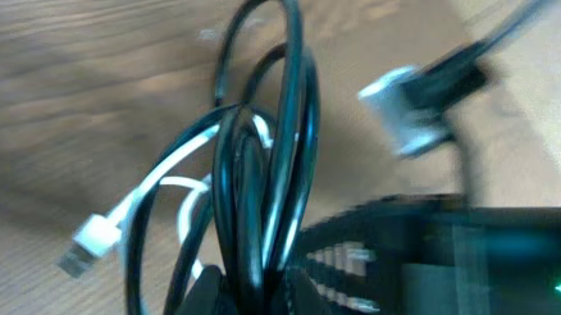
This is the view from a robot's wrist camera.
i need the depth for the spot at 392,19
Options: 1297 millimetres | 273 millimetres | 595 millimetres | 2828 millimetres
595 millimetres

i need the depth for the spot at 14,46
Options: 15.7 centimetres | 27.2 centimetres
27.2 centimetres

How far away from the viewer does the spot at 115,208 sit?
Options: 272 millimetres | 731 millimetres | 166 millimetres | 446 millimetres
272 millimetres

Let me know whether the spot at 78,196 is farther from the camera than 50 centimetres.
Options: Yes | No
No

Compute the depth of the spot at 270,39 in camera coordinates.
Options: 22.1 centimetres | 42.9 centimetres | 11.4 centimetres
42.9 centimetres

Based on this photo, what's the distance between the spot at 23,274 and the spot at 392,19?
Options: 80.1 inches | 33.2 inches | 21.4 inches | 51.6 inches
21.4 inches

